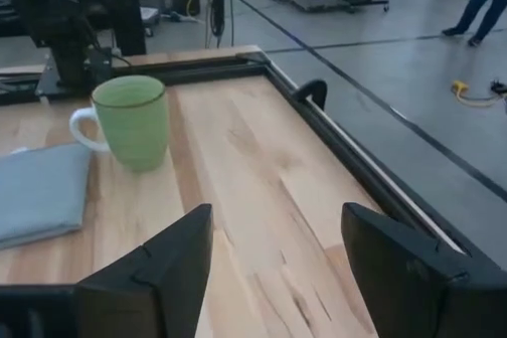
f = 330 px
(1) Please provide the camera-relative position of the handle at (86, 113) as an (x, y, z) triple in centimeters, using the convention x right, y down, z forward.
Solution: (-19.3, -5.5, 39.3)
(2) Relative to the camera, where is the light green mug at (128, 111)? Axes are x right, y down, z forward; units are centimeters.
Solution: (-13.2, -5.3, 36.5)
